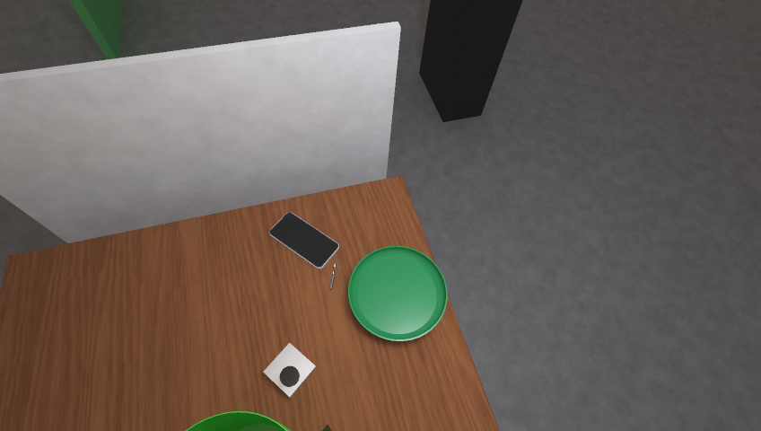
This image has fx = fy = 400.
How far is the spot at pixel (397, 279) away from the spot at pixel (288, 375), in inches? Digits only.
11
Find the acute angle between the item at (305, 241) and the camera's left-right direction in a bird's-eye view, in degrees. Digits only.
35
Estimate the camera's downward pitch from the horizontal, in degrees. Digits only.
59
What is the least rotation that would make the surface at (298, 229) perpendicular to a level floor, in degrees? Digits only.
90
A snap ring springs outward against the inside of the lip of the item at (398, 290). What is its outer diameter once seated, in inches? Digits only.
8
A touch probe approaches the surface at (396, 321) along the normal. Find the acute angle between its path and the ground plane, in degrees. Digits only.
90
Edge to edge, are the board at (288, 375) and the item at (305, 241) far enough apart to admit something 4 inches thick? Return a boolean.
True
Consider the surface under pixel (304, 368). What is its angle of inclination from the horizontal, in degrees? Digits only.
1
